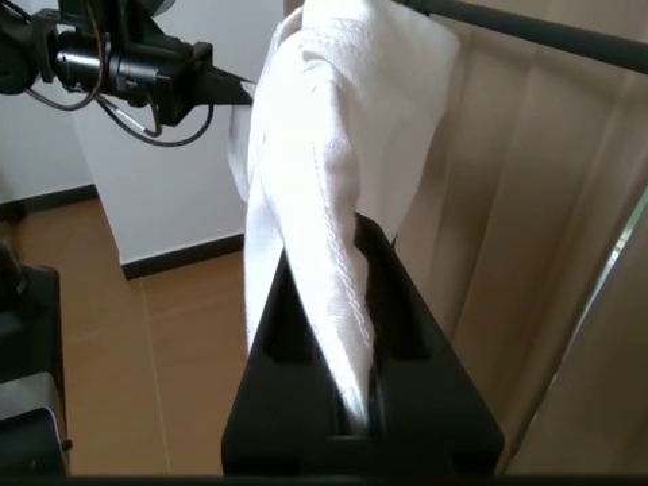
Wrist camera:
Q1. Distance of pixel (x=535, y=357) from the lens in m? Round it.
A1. 0.8 meters

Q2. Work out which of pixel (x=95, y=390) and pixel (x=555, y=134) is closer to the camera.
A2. Pixel (x=555, y=134)

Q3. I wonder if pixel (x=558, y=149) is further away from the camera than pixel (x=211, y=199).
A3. No

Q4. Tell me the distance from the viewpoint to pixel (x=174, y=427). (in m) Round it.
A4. 1.3 meters

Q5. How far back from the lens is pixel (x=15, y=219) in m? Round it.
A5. 2.2 meters

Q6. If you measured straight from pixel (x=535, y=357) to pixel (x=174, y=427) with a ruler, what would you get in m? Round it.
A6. 1.1 meters

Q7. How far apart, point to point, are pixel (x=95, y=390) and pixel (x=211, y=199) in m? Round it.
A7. 0.9 meters

